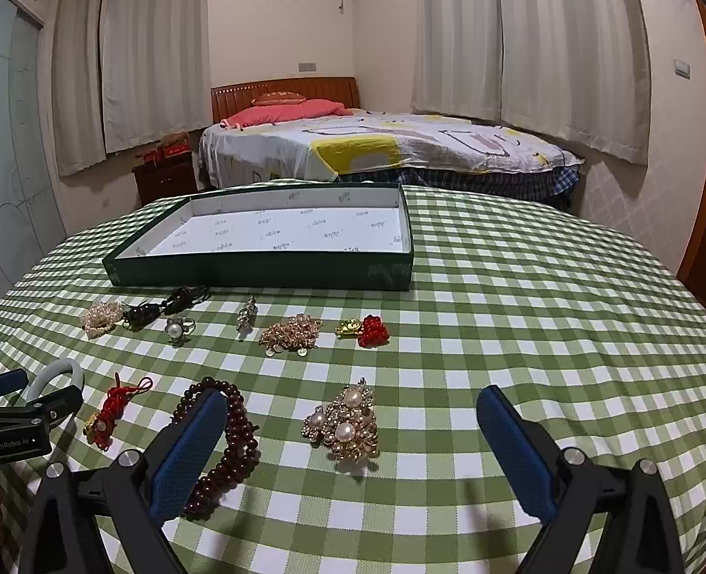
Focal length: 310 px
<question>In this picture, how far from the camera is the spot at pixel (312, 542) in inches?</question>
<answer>3.8 inches</answer>
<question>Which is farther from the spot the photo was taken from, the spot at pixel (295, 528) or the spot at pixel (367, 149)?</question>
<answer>The spot at pixel (367, 149)</answer>
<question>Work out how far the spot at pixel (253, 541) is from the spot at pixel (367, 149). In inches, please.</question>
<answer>28.2 inches</answer>
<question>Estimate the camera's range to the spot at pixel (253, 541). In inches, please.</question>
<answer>3.8 inches</answer>
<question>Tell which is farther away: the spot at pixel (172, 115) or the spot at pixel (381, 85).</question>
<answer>The spot at pixel (381, 85)</answer>
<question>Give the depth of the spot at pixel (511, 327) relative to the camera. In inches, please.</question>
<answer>8.4 inches</answer>
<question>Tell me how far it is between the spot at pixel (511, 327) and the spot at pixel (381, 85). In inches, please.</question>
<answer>110.3 inches</answer>
